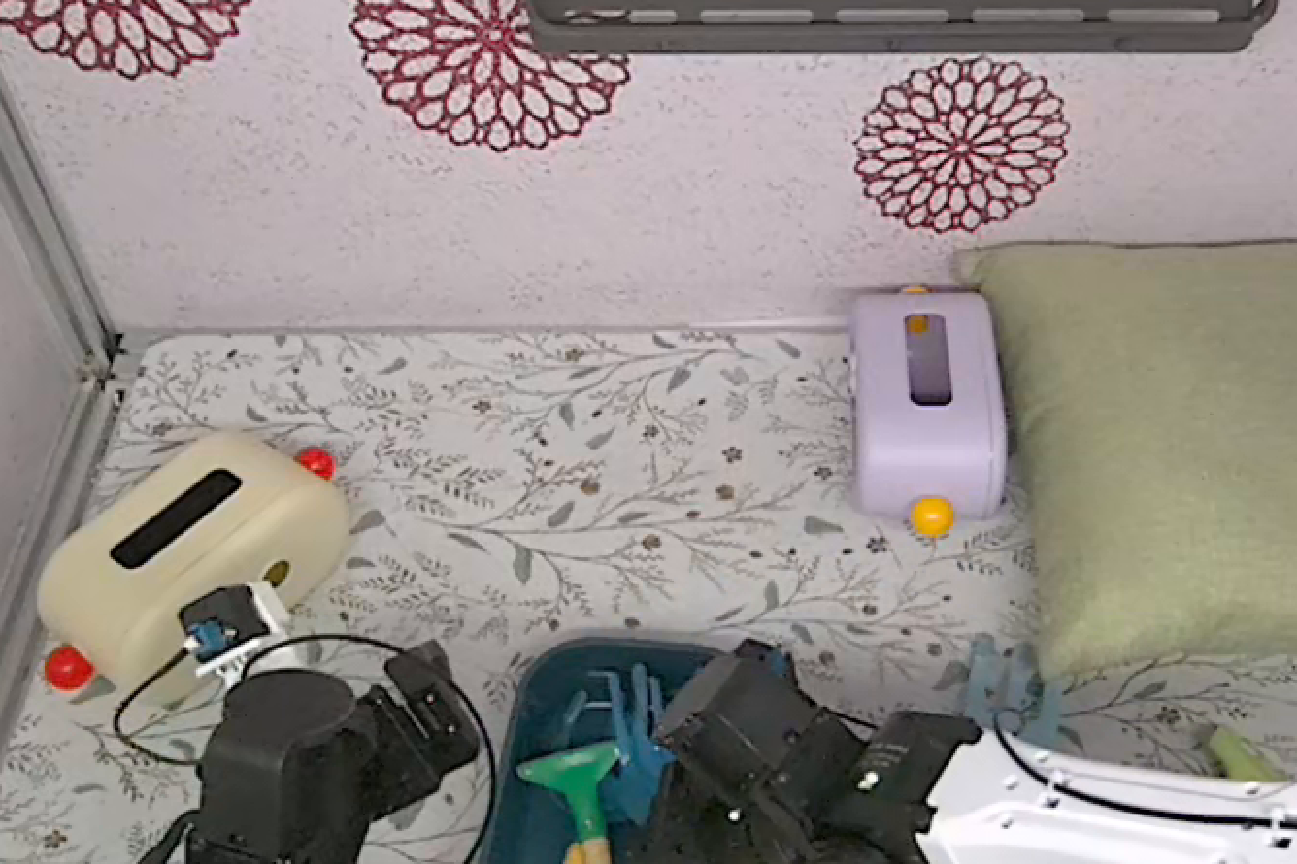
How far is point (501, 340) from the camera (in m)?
1.246
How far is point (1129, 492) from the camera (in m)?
0.990
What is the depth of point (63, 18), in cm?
104.5
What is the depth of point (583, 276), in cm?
124.4
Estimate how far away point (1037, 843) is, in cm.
58.0
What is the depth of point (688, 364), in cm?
123.2
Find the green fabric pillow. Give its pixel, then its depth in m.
(1231, 459), 0.985 m
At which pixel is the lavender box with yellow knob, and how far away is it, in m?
(929, 410), 1.057 m
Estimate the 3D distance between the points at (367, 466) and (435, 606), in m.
0.155
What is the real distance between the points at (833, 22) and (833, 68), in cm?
14.8
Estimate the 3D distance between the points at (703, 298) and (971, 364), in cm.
27.5
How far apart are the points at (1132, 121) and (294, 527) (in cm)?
70.7
